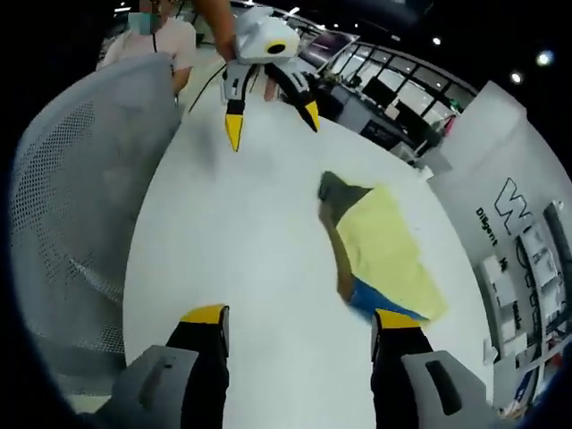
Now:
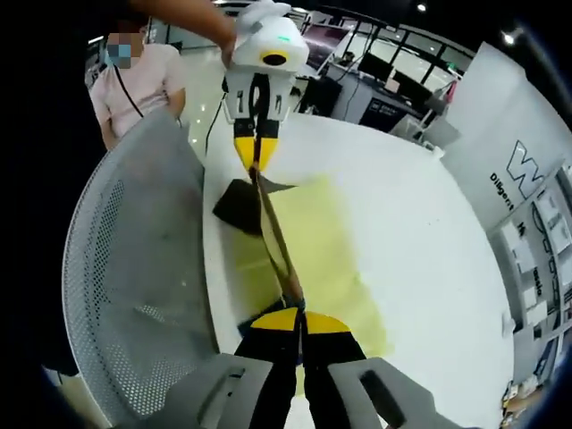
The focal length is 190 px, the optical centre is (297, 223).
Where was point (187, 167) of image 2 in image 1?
[164, 113]
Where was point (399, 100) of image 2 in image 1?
[396, 127]
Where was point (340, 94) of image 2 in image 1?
[341, 112]
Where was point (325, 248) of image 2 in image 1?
[284, 215]
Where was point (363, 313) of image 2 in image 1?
[320, 303]
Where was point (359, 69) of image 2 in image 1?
[363, 92]
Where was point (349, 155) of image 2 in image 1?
[332, 148]
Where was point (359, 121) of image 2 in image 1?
hidden
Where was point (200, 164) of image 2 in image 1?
[179, 118]
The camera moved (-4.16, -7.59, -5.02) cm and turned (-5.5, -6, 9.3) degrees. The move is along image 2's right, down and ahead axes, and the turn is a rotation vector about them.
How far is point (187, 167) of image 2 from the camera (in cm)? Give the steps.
Match in image 1: (164, 113)
Lens distortion: too large to triangulate
Estimated depth: about 28.2 cm
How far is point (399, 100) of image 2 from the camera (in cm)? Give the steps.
Match in image 1: (396, 127)
Lens distortion: too large to triangulate
Estimated depth: about 173.4 cm
